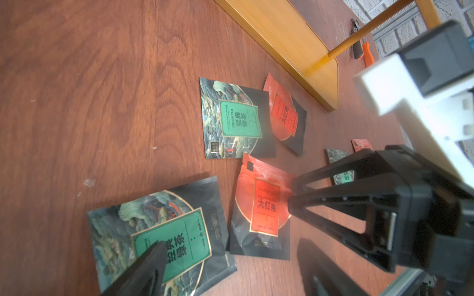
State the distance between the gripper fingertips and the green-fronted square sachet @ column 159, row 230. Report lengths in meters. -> 0.059 metres
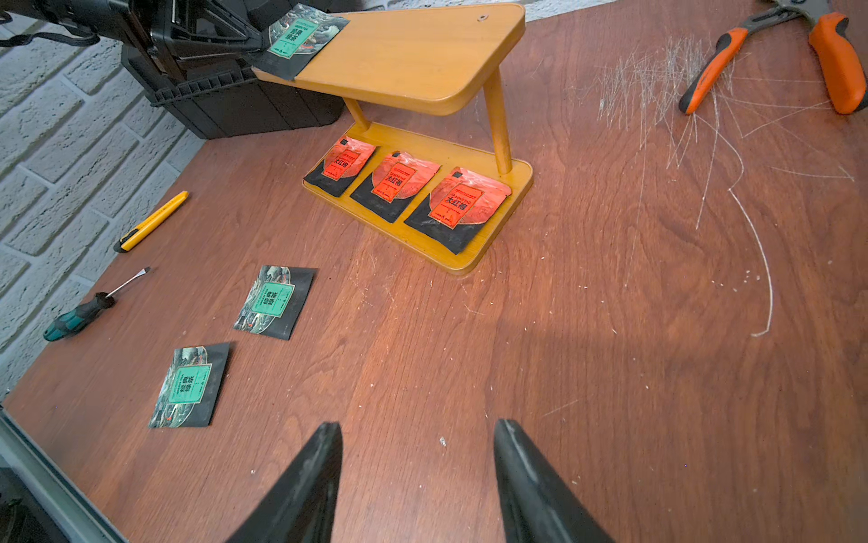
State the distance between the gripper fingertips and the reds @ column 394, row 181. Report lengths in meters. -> 0.310 metres
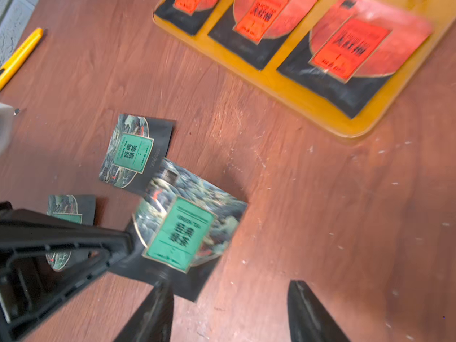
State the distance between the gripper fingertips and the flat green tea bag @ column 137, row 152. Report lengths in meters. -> 0.212 metres
